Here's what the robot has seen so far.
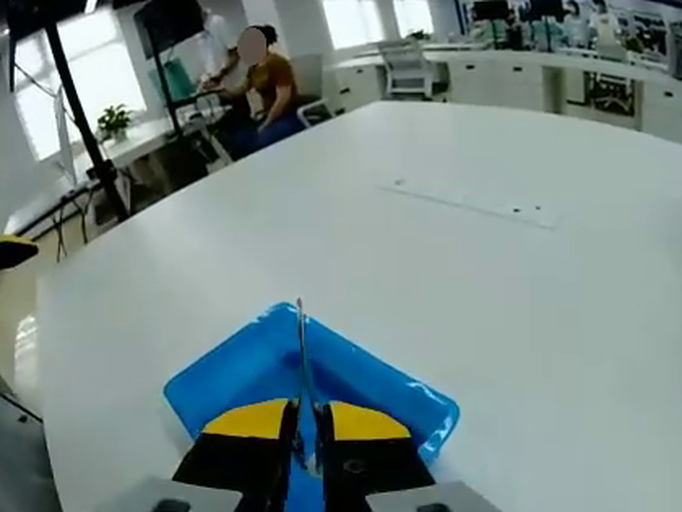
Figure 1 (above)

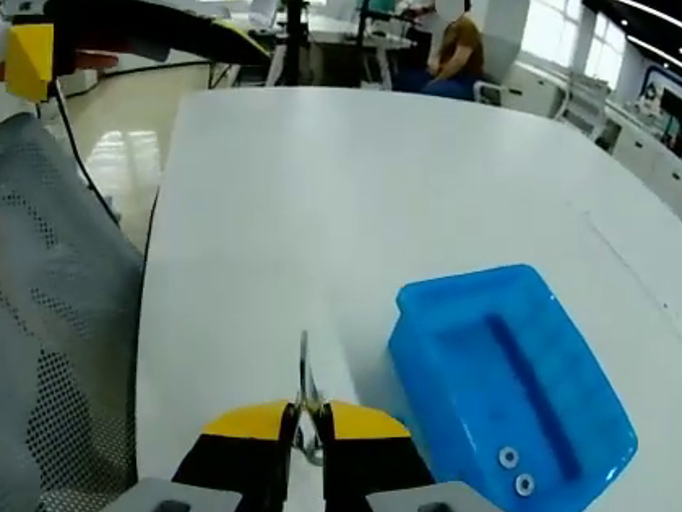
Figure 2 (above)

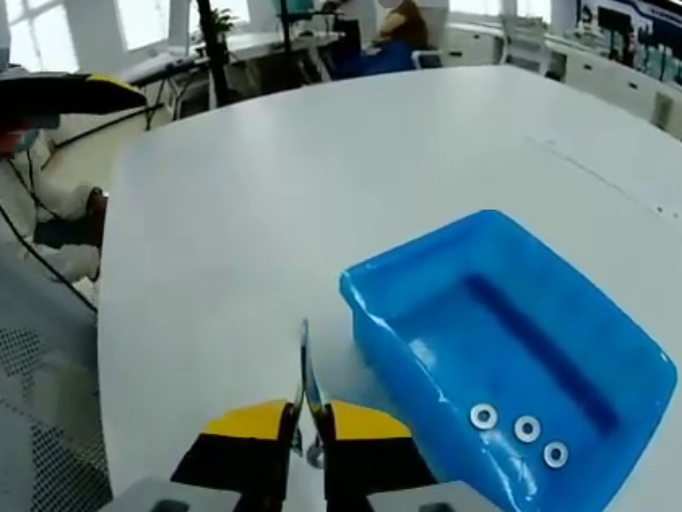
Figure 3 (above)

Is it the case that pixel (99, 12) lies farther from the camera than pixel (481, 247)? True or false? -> True
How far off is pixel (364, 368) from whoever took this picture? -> 0.191 m
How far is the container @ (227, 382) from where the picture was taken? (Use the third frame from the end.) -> 0.248 m
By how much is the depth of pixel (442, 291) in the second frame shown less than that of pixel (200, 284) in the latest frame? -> 0.036 m
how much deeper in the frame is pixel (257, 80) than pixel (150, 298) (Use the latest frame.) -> 2.136 m
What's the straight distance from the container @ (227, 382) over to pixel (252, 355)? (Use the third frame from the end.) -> 0.030 m
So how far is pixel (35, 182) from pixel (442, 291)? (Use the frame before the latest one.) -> 0.268 m
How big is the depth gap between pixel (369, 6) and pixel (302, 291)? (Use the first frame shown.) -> 4.096 m
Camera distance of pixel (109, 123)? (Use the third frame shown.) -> 3.288 m
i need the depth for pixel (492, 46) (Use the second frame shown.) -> 1.778 m
